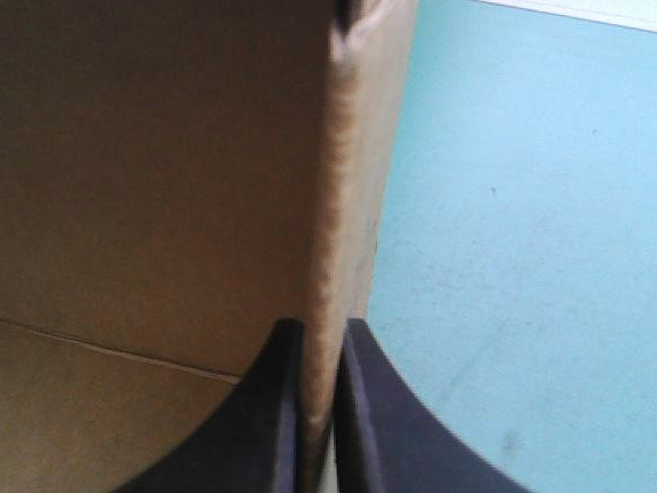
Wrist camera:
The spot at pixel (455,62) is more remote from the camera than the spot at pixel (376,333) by 14.5 cm.
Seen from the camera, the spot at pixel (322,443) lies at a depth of 9.9 cm.
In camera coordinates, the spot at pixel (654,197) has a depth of 33.1 cm.
